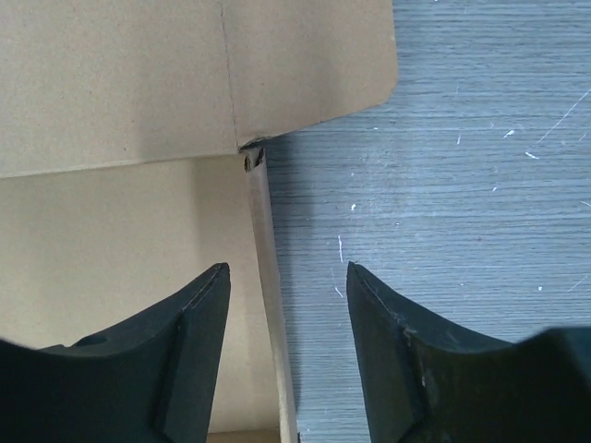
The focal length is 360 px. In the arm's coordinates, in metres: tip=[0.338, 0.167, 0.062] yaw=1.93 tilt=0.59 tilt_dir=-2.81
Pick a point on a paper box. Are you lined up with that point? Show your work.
Paper box: at (191, 205)
Spot straight below the gripper: (284, 233)
Gap right in the image ≈ -0.049 m
Gap up in the image ≈ 0.016 m
Image right, in the arm's axes = (cos(yaw), sin(yaw)) = (cos(1.93), sin(1.93)) = (-0.352, 0.936)
Image up, in the arm's axes = (-sin(yaw), cos(yaw)) = (-0.936, -0.352)
Move = gap right × image right + gap up × image up = -0.049 × (-0.352, 0.936) + 0.016 × (-0.936, -0.352) = (0.002, -0.051) m
Target = tip + move = (0.338, 0.167) + (0.002, -0.051) = (0.340, 0.116) m
Length of the move = √(0.002² + (-0.051)²) = 0.051 m
Lined up (within 0.02 m)? 0.051 ≥ 0.02, so no
